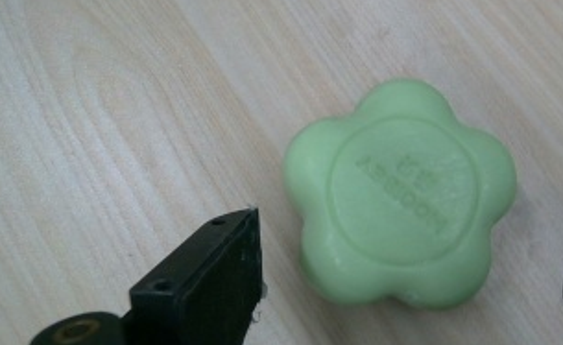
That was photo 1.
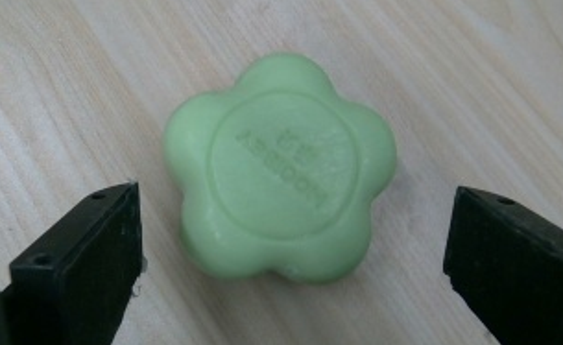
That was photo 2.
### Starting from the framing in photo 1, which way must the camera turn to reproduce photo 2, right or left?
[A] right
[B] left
[A] right

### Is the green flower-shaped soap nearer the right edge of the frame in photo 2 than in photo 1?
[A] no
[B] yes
[A] no

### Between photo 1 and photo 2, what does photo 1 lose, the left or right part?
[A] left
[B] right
[B] right

